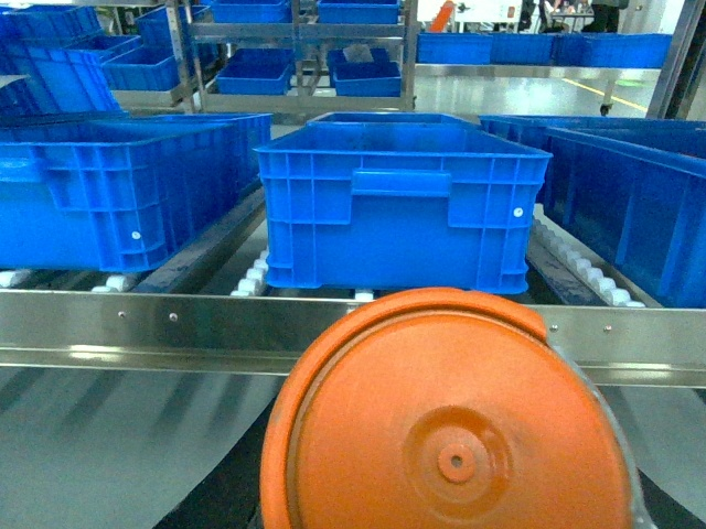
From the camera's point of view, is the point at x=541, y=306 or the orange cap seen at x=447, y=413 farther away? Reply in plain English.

For the orange cap seen at x=447, y=413 versus the point at x=541, y=306, the deeper object is the point at x=541, y=306.

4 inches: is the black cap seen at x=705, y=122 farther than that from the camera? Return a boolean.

I don't see the black cap anywhere in the frame.

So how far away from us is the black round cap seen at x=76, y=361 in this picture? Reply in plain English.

I'd need a view that shows the black round cap, and this one doesn't.

